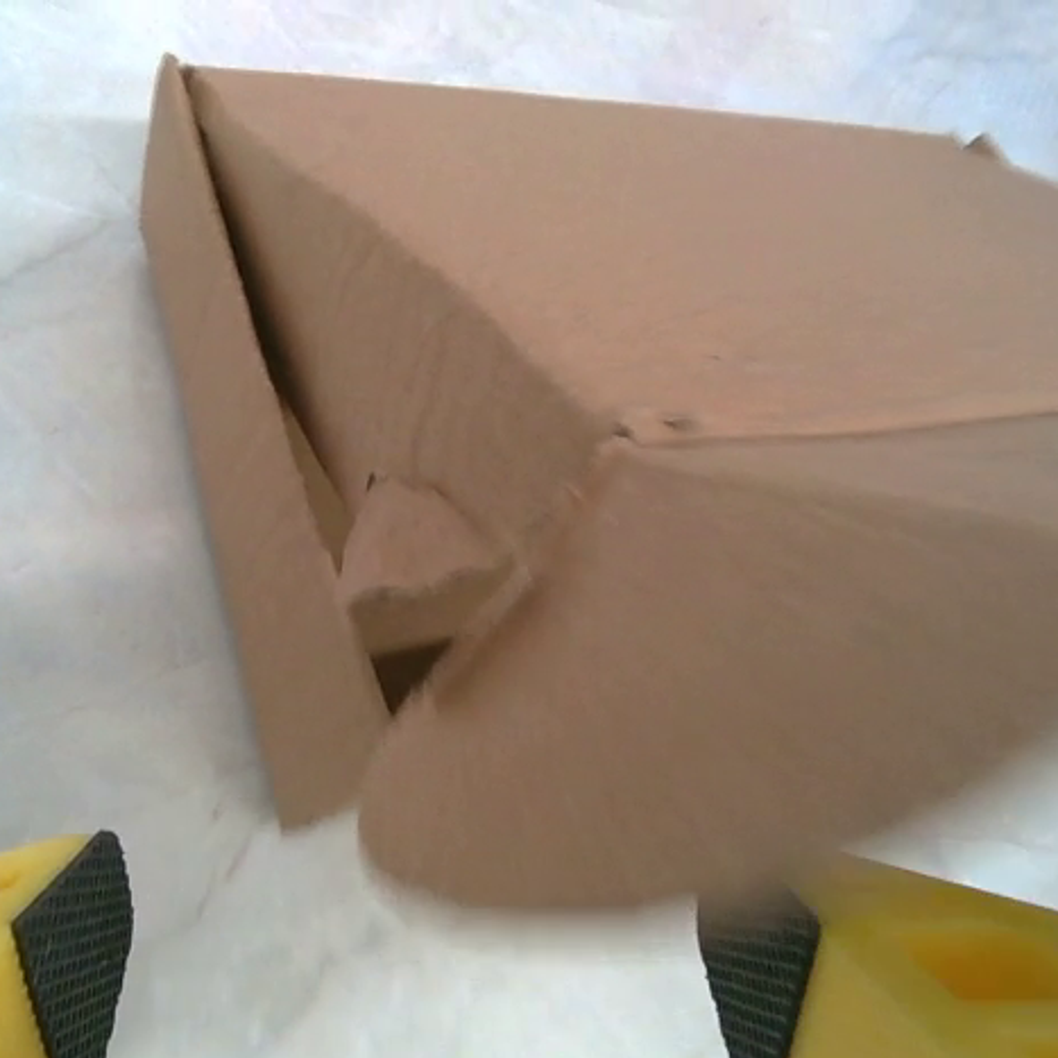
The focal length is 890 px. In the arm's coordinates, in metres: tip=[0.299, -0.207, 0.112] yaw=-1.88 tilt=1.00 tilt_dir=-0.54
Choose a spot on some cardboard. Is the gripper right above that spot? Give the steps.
Cardboard: pixel (753, 406)
Spot straight below the gripper: (242, 957)
Error right in the image ≈ 0.027 m
Error up in the image ≈ 0.046 m
Image right, in the arm's axes = (cos(yaw), sin(yaw)) = (cos(-1.88), sin(-1.88)) = (-0.304, -0.953)
Image up, in the arm's axes = (-sin(yaw), cos(yaw)) = (0.953, -0.304)
Move = error right × image right + error up × image up = 0.027 × (-0.304, -0.953) + 0.046 × (0.953, -0.304) = (0.036, -0.040) m
New position = tip + move = (0.299, -0.207) + (0.036, -0.040) = (0.335, -0.247) m
Distance to move = √(0.036² + (-0.040)²) = 0.054 m
Lined up (within 0.02 m)? 0.054 ≥ 0.02, so no
